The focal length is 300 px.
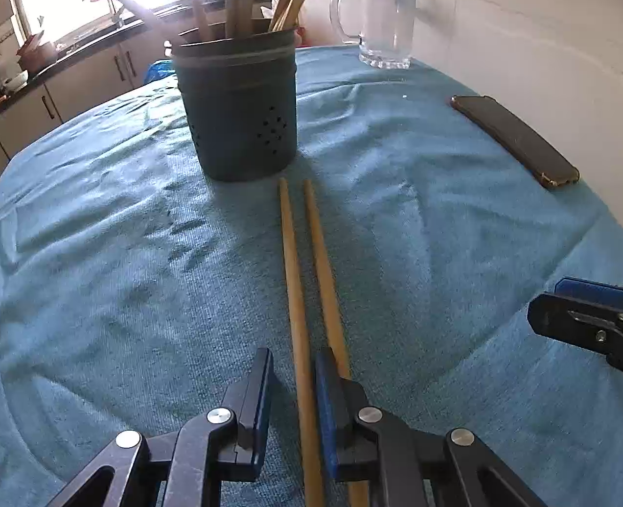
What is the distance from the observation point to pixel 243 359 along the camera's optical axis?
12.6 cm

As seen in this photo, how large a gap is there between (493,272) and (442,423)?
9.4 cm

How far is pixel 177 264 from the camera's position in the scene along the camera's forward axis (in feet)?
0.52

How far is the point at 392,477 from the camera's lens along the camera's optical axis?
51mm

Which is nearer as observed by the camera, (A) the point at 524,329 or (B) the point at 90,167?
(A) the point at 524,329

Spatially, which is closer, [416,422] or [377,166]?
[416,422]

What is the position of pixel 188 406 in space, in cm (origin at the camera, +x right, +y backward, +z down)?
(-5.3, -11.1, 6.6)

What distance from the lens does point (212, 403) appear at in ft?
0.37

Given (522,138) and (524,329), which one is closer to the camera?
(524,329)

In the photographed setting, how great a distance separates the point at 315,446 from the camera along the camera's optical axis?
101 millimetres

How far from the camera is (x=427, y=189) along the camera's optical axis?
197 millimetres

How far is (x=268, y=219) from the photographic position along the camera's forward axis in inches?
7.03

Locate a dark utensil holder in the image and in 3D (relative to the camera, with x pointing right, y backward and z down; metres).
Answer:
(242,110), at (-0.039, -0.157, -0.083)

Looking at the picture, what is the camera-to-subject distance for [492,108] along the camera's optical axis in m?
0.29

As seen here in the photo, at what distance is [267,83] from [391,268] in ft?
0.41

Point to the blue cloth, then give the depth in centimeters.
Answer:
[100,271], 15.5 centimeters

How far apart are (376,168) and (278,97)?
0.09m

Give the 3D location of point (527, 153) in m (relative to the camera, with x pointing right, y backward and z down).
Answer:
(0.217, -0.233, -0.105)

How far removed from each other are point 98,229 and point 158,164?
76 millimetres
